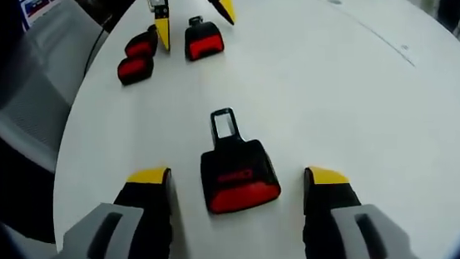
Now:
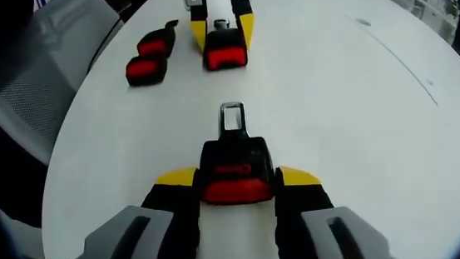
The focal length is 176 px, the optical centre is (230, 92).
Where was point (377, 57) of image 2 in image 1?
[350, 29]
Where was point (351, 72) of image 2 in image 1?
[324, 45]
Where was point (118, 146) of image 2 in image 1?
[117, 139]
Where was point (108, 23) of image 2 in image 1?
[92, 37]
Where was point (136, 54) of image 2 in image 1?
[125, 56]
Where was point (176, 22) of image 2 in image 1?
[155, 25]
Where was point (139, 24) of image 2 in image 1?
[124, 31]
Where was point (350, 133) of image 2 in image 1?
[327, 96]
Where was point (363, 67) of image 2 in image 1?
[335, 39]
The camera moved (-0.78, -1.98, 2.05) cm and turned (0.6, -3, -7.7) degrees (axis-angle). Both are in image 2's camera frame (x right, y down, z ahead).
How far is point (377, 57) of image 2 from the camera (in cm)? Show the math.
Same point in image 1: (350, 29)
Lens distortion: too large to triangulate
Estimated depth ≈ 21.4 cm
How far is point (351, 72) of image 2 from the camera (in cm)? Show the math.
Same point in image 1: (324, 45)
Lens distortion: too large to triangulate
Estimated depth ≈ 19.5 cm
